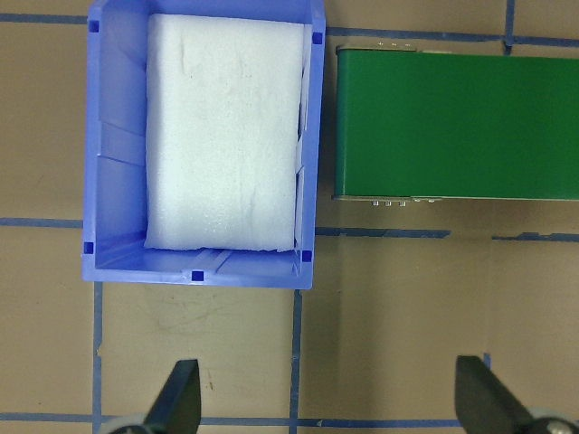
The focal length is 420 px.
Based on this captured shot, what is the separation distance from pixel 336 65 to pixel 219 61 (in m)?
0.140

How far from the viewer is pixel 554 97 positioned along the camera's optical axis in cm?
45.8

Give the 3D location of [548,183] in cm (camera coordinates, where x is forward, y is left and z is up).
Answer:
(45.9, -27.5, 3.7)

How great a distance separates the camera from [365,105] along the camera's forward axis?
0.452 meters

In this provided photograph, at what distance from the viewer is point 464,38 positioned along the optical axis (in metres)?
0.528

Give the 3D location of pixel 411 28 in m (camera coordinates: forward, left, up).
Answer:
(0.525, -0.143, 0.237)

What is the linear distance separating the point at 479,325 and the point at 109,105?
0.499 m

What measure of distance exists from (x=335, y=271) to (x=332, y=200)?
89 millimetres

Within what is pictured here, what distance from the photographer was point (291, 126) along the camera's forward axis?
480mm

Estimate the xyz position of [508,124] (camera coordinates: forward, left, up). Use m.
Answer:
(0.458, -0.231, 0.102)

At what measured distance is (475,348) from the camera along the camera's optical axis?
542 millimetres

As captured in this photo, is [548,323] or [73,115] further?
[548,323]

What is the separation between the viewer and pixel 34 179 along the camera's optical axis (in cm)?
51.1

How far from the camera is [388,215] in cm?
51.7

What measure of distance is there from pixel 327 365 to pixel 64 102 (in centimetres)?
45.8

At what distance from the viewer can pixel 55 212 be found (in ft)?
1.686

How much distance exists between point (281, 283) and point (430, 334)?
0.258 m

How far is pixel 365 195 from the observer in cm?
45.0

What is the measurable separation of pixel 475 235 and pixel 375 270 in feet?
0.428
